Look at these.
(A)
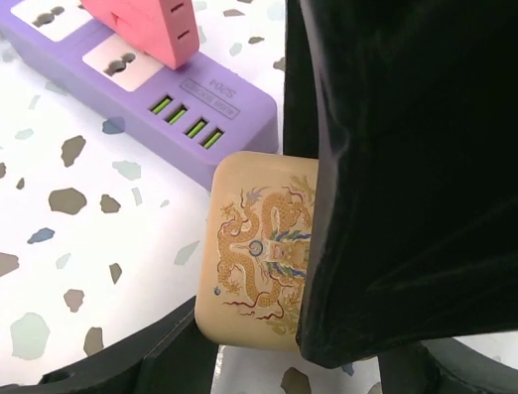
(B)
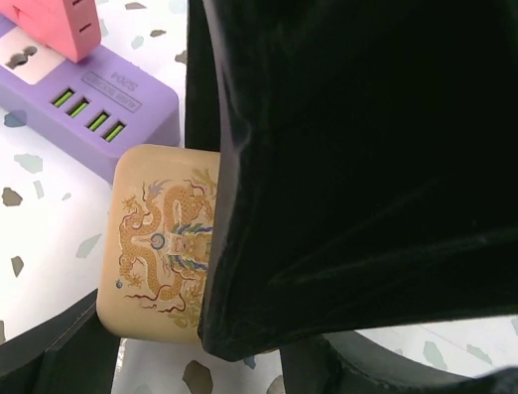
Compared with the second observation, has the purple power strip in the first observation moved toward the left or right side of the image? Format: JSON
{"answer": "right"}
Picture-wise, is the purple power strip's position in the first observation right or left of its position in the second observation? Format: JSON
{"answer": "right"}
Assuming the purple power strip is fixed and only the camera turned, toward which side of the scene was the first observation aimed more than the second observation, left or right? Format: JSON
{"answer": "left"}
